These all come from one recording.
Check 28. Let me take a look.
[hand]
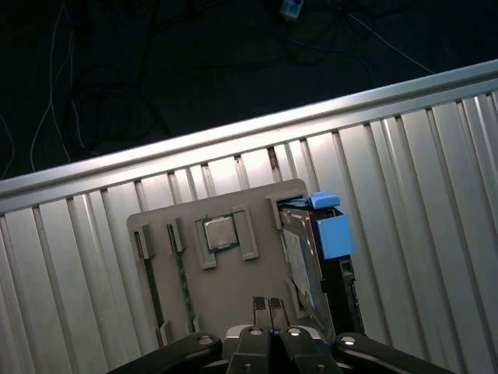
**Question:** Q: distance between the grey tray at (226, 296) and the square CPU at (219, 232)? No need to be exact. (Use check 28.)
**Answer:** Around 0.07 m

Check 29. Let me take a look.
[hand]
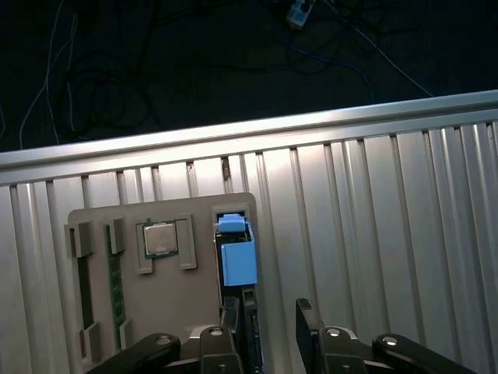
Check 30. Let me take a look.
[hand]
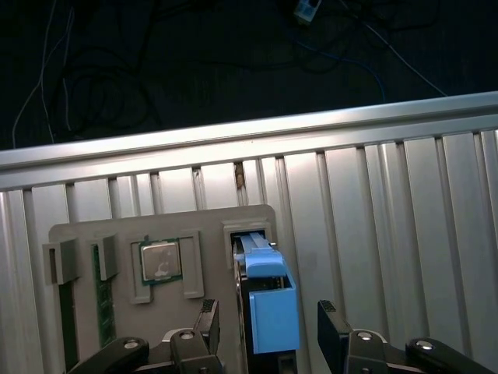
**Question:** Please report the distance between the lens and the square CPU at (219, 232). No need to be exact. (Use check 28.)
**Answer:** Around 0.34 m

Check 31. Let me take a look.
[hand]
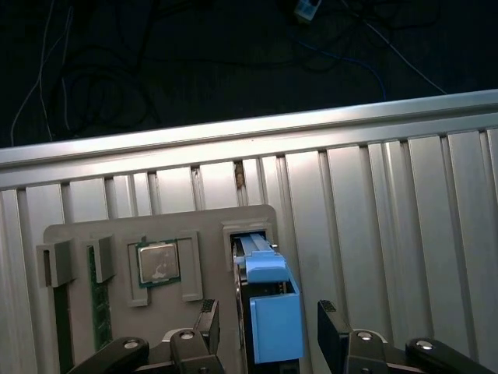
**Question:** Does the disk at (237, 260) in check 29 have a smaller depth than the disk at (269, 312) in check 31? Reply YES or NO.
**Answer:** NO

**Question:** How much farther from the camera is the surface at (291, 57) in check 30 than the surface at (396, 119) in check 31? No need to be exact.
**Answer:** 0.85 m

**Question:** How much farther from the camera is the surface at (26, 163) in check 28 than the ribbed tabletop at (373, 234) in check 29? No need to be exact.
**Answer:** 0.82 m

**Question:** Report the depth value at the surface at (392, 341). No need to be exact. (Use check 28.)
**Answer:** Around 0.36 m

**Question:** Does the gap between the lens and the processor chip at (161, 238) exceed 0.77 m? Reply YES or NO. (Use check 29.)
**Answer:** NO

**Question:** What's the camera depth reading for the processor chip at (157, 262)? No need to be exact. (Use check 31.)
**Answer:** Around 0.26 m

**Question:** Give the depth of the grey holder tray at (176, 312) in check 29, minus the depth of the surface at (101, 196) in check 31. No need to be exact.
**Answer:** 0.06 m

